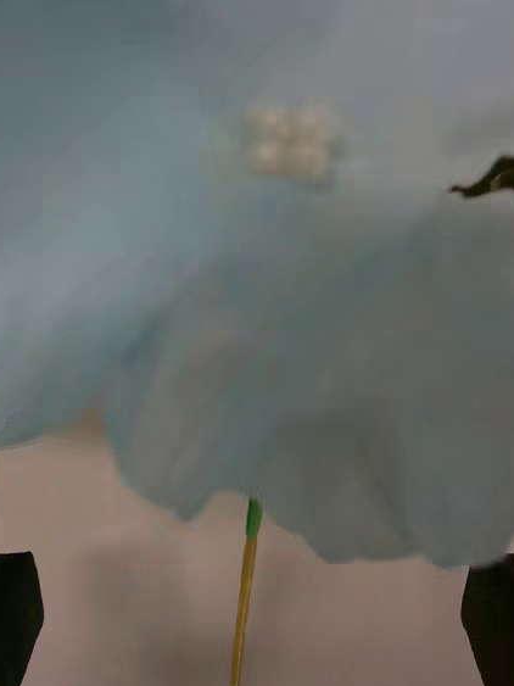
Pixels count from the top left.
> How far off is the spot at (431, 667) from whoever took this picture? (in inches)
5.7
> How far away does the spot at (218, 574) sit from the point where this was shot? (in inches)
5.5
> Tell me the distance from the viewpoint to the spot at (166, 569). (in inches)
5.5
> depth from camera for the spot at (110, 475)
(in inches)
5.4
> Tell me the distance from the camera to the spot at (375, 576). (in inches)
5.6
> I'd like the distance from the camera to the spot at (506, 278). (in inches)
5.5
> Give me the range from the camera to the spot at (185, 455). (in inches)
5.4
